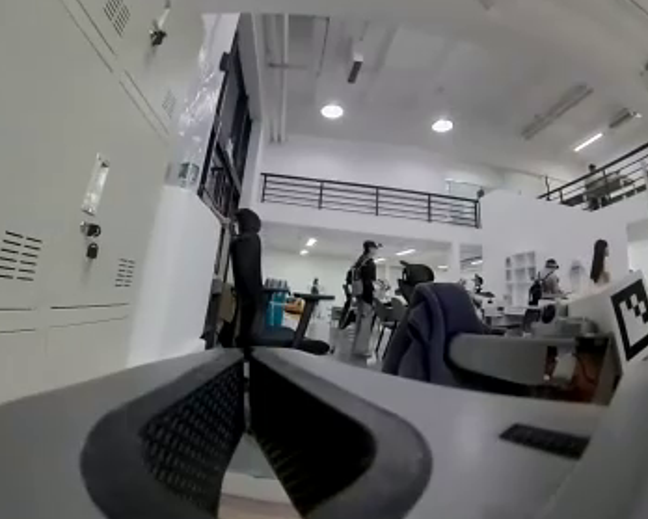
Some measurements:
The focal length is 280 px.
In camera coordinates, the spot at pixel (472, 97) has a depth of 511 cm.
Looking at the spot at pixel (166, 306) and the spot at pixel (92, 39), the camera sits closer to the spot at pixel (92, 39).
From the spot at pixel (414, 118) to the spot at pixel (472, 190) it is 290 cm.
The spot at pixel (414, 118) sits 595 cm from the camera.
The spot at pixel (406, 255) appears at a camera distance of 763 cm.
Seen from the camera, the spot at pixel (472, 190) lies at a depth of 760 cm.
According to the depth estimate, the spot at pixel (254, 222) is 156 cm from the camera.
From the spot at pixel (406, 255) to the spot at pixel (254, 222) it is 659 cm.
